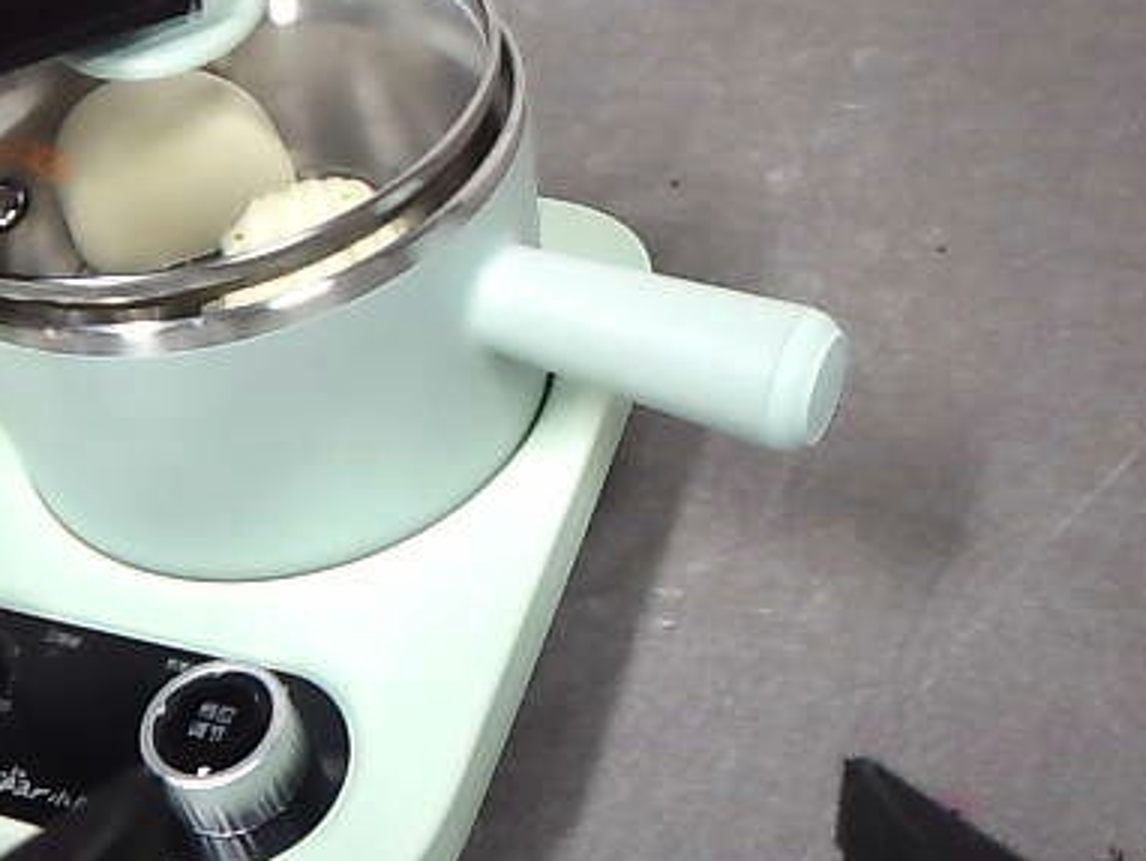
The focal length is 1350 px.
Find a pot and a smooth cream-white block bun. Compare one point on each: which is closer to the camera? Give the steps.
Pot: at (268, 412), depth ≈ 29.8 cm
Smooth cream-white block bun: at (166, 157), depth ≈ 35.7 cm
Comparison: 29.8 < 35.7
Closer to the camera: pot
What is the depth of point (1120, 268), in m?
0.452
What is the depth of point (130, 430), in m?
0.301
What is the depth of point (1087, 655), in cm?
35.7
